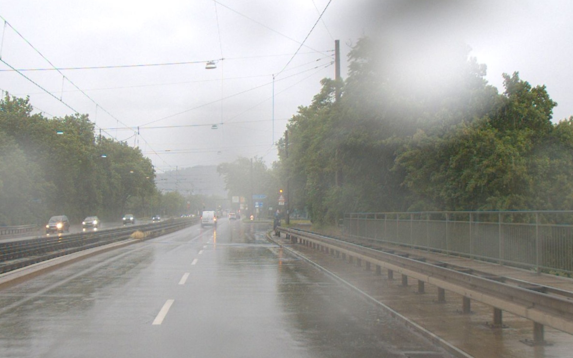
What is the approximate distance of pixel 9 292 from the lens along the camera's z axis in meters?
15.5

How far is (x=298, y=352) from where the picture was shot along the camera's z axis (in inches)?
335

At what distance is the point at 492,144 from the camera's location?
120ft

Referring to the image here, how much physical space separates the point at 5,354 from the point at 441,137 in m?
34.4

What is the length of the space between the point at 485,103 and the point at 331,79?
10.1 m

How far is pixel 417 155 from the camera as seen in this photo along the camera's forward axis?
3744cm

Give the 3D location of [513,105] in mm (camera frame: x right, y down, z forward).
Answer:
(11010, -3368, 38956)

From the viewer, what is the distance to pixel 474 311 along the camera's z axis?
11.4m

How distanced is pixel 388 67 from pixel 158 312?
33.1m

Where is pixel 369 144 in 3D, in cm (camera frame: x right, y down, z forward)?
(429, -172, 4122)

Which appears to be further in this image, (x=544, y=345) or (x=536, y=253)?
(x=536, y=253)

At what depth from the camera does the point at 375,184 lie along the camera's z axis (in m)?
50.4

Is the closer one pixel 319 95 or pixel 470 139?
pixel 470 139

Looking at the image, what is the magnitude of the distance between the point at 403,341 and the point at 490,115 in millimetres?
32815

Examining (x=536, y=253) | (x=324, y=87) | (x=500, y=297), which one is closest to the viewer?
(x=500, y=297)

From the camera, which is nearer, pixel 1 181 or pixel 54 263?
pixel 54 263

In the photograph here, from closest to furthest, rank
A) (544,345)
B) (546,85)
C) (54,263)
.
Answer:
(544,345) < (54,263) < (546,85)

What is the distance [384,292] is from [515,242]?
19.5ft

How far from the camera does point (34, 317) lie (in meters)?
11.1

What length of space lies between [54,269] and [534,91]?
28.2 meters

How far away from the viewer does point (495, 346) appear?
853 centimetres

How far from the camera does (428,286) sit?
1448 centimetres

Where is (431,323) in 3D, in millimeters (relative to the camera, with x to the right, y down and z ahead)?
(1918, 1830, 10453)
